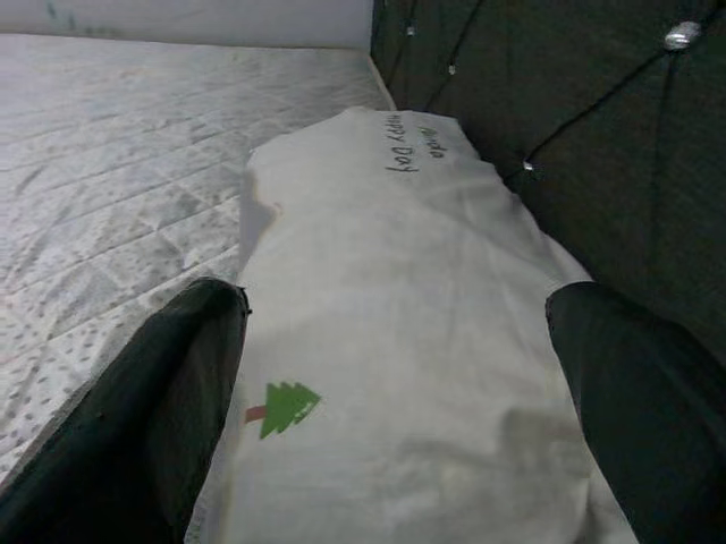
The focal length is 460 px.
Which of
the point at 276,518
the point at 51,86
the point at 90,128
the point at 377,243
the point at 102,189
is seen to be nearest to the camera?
the point at 276,518

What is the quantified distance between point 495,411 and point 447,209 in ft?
0.639

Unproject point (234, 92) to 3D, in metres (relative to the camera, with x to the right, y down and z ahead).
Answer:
(-0.294, -0.398, 1.044)

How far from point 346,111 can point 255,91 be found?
50.0 centimetres

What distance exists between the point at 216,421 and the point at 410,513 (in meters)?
0.245

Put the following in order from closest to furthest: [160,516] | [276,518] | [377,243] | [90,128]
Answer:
[160,516], [276,518], [377,243], [90,128]

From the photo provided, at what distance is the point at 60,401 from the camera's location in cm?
44.9

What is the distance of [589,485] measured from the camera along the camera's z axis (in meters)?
0.280

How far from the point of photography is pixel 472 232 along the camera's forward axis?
394 mm

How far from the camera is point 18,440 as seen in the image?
418mm

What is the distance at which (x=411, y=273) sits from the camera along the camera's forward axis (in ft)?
1.193

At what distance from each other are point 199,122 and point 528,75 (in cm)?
66.6

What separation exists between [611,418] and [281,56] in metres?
1.335

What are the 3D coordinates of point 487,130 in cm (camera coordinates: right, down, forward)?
(15.7, -17.6, 59.3)

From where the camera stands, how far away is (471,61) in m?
0.633

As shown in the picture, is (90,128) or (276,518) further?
(90,128)

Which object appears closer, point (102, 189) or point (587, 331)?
point (587, 331)

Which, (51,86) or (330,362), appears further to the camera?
(51,86)

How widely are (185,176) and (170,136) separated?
148mm

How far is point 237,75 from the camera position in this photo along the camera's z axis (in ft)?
3.673

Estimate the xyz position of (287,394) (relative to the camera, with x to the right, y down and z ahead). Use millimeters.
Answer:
(-55, 91, 333)

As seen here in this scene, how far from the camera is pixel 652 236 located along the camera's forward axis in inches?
13.25

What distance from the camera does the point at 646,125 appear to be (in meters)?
0.340
